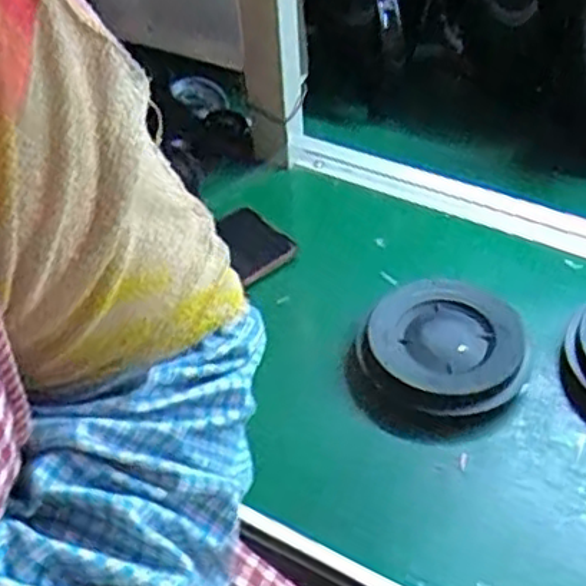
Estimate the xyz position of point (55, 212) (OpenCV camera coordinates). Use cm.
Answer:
(-7.3, -2.5, 25.5)

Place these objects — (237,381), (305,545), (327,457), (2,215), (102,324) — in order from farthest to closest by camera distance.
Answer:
(327,457), (305,545), (237,381), (102,324), (2,215)

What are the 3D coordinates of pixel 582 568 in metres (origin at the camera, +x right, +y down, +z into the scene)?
(0.171, 0.162, 0.493)

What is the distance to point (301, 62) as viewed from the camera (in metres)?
0.715

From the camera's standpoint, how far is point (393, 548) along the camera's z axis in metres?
0.507

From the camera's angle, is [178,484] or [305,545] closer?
[178,484]

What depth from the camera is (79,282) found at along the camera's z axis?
0.887 feet

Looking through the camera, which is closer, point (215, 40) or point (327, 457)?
point (327, 457)

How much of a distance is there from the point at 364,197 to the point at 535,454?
28.9 centimetres

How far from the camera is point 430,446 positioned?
55.4 cm

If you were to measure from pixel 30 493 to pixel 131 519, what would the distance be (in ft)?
0.113

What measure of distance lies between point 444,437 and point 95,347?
1.047ft

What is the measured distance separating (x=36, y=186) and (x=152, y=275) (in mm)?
66

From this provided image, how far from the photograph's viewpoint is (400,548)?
507mm

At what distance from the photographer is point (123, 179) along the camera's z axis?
273 mm

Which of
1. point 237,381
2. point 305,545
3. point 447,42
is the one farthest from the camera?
point 447,42

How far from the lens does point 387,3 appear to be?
2.511 ft

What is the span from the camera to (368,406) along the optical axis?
575mm

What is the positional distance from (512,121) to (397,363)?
420 millimetres

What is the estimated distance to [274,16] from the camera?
66.8cm

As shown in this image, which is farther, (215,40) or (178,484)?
(215,40)

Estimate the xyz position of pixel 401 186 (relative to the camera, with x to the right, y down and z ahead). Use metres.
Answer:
(0.098, -0.095, 0.739)

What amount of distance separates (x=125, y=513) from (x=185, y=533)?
31mm
